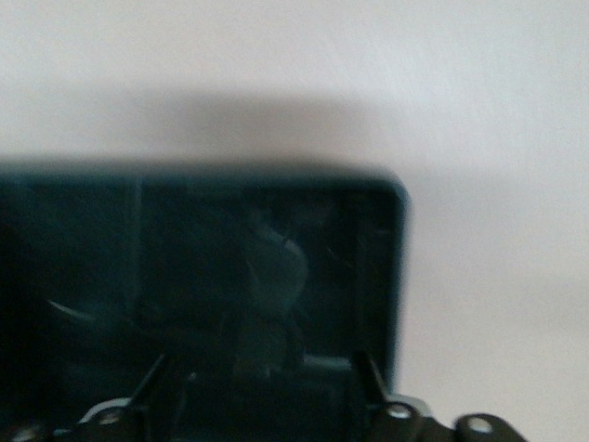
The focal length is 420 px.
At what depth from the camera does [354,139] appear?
0.258m

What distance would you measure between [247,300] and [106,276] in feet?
0.309

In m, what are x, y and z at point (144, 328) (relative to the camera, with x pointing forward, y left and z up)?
(0.276, 0.099, -0.071)

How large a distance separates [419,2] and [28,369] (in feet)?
1.128

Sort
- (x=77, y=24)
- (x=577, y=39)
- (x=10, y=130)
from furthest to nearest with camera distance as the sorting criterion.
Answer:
(x=10, y=130)
(x=77, y=24)
(x=577, y=39)

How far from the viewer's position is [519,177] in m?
0.253

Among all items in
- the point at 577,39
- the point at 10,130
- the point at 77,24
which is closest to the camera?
the point at 577,39

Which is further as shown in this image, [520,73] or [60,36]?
[60,36]

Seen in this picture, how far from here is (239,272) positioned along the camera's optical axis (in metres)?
0.258

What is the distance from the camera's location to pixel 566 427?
0.963ft

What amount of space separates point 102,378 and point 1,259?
0.343ft

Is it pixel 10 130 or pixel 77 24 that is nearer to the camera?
pixel 77 24

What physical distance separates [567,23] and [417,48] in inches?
3.22

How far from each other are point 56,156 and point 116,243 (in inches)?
3.01

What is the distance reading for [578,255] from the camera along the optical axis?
26.2 centimetres

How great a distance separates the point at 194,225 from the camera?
0.254 meters

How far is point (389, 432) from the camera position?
0.103 meters

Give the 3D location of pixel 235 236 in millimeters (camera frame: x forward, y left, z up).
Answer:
(251, 35, -9)

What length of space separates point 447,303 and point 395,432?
192 millimetres

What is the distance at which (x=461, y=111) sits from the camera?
0.809ft

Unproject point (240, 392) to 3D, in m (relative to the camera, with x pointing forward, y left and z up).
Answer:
(0.276, 0.035, -0.113)

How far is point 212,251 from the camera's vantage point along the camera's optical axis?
0.256m

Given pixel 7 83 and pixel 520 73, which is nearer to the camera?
pixel 520 73
